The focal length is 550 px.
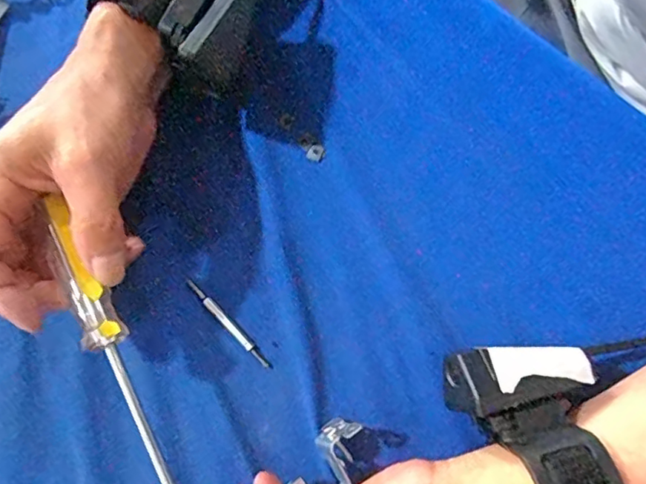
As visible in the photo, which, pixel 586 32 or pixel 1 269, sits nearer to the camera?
pixel 1 269

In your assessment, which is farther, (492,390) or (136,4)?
(136,4)

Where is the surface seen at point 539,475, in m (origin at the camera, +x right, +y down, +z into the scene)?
(0.092, 0.100, 0.236)

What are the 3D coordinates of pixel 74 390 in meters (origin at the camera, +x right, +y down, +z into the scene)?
(-0.141, 0.084, 0.309)

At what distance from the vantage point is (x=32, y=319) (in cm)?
26.8

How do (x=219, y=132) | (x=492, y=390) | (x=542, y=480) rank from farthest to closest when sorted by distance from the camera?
(x=219, y=132), (x=492, y=390), (x=542, y=480)

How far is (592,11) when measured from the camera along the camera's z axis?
44.5 centimetres

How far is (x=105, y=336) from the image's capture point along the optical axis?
10.42 inches

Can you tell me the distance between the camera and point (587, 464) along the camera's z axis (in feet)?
0.77

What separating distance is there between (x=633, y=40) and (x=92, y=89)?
1.226 feet

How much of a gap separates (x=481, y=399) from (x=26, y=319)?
0.22 m

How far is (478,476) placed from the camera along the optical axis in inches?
9.64

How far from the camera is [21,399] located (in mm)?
310

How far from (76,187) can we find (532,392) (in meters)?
0.24

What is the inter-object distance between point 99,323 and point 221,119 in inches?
5.89

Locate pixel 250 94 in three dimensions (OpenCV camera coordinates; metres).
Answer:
(-0.047, -0.095, 0.359)

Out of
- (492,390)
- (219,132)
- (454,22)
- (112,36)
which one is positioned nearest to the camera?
(492,390)

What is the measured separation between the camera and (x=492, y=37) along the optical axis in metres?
0.46

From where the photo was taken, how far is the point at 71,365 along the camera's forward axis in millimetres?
311

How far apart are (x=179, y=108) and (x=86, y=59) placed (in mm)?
60

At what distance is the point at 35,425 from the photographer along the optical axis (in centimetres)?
30.8

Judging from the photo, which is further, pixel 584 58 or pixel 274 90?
pixel 584 58

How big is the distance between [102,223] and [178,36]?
113 mm
